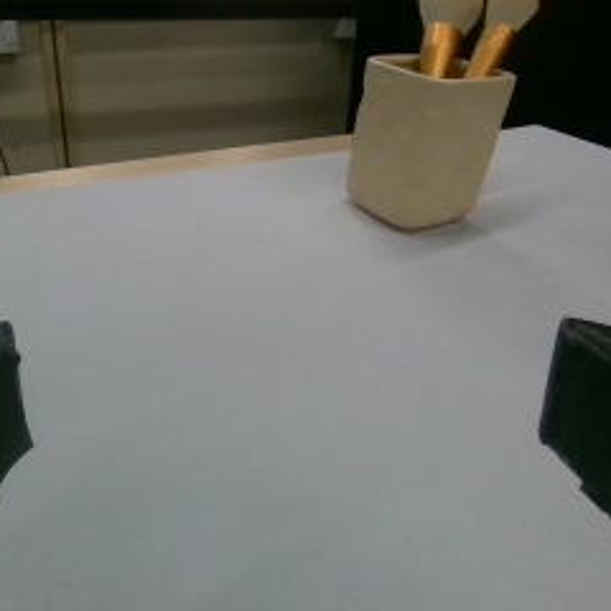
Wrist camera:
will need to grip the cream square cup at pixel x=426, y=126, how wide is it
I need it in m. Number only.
0.097

